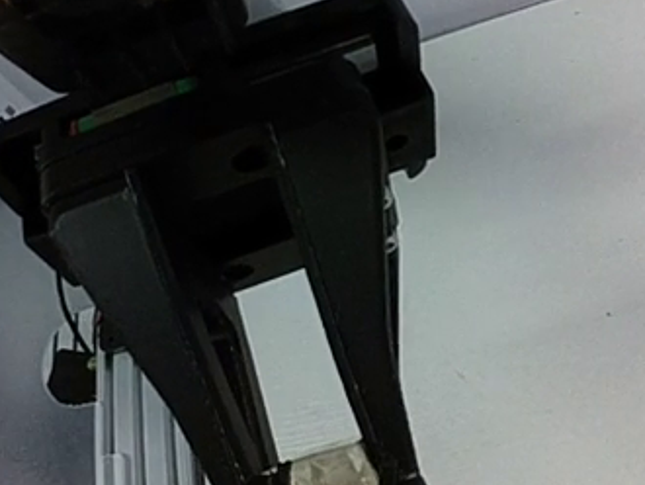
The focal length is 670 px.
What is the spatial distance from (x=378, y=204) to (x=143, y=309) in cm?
4.9

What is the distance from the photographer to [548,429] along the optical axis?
0.443 meters

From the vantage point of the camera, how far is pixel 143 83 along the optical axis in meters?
0.136

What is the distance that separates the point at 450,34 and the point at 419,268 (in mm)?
288

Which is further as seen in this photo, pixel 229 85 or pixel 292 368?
pixel 292 368

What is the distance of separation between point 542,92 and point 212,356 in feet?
1.756

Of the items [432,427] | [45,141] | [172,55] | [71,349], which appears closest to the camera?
[172,55]

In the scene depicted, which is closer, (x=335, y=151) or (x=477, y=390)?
(x=335, y=151)

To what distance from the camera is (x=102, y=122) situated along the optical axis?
0.135 m

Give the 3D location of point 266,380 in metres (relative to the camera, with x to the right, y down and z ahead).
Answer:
(-0.045, 0.111, 0.534)

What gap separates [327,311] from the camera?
12.4 centimetres

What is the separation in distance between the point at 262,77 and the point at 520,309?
0.402 meters

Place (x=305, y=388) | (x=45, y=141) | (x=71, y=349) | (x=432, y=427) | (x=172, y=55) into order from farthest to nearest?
(x=71, y=349), (x=305, y=388), (x=432, y=427), (x=45, y=141), (x=172, y=55)

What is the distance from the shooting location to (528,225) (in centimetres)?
52.6

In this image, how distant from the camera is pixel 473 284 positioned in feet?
1.698

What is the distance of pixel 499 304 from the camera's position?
0.503 meters

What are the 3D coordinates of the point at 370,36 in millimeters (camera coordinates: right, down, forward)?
(11, -46, 145)

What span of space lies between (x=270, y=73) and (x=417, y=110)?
0.039 m

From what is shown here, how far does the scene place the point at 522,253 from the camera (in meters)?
0.516

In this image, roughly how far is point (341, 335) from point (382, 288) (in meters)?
0.011

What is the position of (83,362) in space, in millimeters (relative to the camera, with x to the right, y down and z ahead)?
(-219, 114, 589)

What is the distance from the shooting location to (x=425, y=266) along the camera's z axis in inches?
21.27
